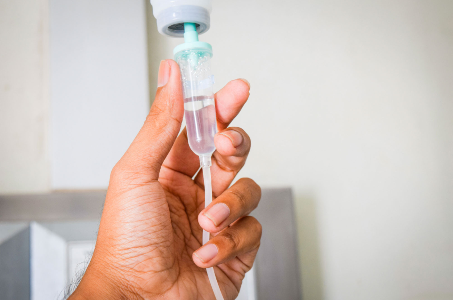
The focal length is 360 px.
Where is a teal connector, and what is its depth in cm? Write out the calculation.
Position in the image: (192, 40)
Edge pixels: (184, 35), (212, 52)
Apparent size = sqrt((212 - 184)^2 + (52 - 35)^2) = 33 px
True size ≈ 1.9 cm
Distance = focal length * true size / apparent size = 360 * 1.9 / 33 = 20.7 cm
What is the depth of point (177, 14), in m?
0.203
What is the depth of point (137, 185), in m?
0.232
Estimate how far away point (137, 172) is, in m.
0.231
